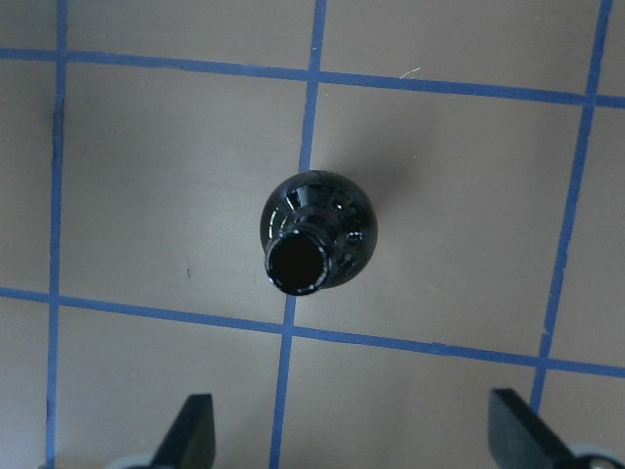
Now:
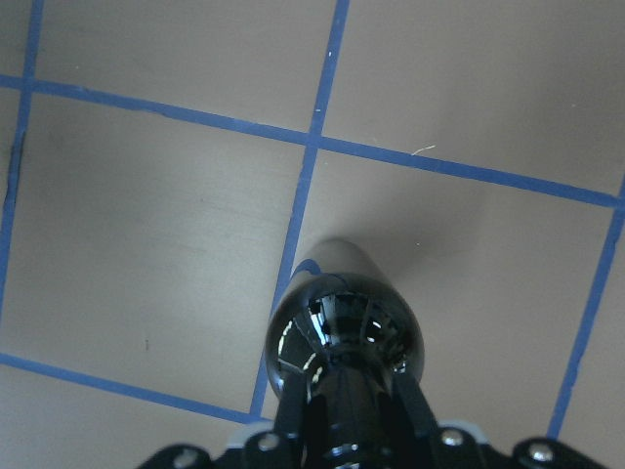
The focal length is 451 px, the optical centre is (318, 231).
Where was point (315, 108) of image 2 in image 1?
[312, 47]
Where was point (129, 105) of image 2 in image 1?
[151, 63]
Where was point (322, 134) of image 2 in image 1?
[320, 69]
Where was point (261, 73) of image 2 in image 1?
[262, 22]
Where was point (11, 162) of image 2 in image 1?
[54, 126]
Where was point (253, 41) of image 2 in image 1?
out of view
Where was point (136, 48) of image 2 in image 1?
[152, 13]
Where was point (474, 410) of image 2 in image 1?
[477, 299]
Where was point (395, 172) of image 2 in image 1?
[387, 95]
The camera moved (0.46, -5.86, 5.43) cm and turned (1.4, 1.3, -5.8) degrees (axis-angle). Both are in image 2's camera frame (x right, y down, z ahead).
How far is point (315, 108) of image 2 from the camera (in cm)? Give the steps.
In image 1: (312, 47)
Lens distortion: small
Without the rotation = (312, 47) rotated by (-1.4, -1.3, 5.8) degrees = (320, 60)
Shift in y = 60 − 108 = -48 px
Pixels from centre = 60 − 231 = -171 px
Depth = (focal length × move down − pixels from centre × move ahead) ÷ shift = (451 × (-5.86) − (-171) × 5.43) ÷ (-48) = (-2642.86 − (-928.53)) ÷ (-48) = -1714.33 ÷ (-48) = 35.7 cm
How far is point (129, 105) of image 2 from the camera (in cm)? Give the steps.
In image 1: (151, 63)
Lens distortion: small
Without the rotation = (151, 63) rotated by (-1.4, -1.3, 5.8) degrees = (158, 58)
Shift in y = 58 − 105 = -47 px
Pixels from centre = 58 − 231 = -173 px
Depth = (focal length × move down − pixels from centre × move ahead) ÷ shift = (451 × (-5.86) − (-173) × 5.43) ÷ (-47) = (-2642.86 − (-939.39)) ÷ (-47) = -1703.47 ÷ (-47) = 36.2 cm
